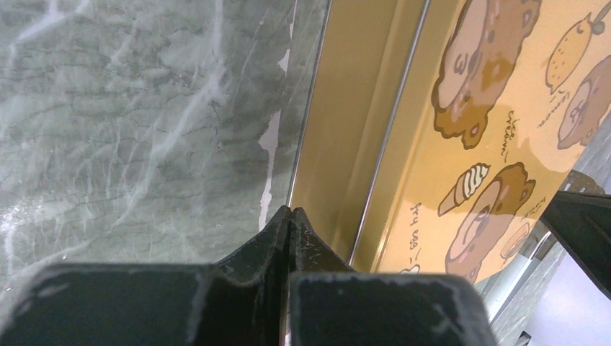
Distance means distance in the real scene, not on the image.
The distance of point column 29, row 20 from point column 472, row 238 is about 8.7 in.
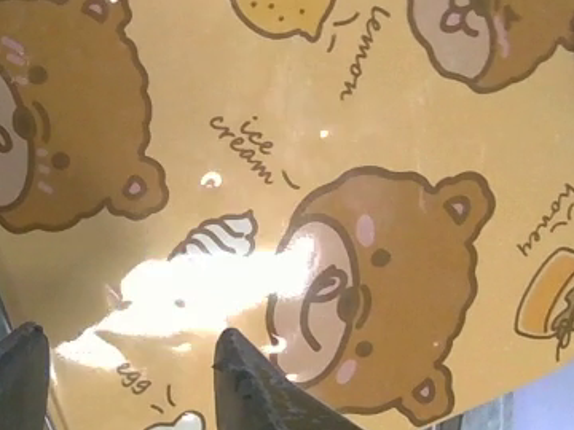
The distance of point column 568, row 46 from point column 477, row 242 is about 2.4 in.
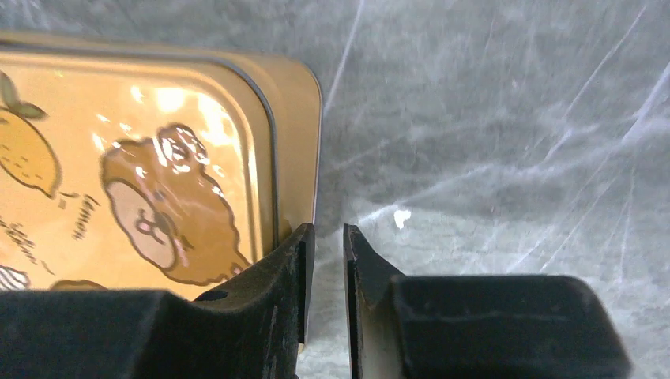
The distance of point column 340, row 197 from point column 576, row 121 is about 4.2 in.
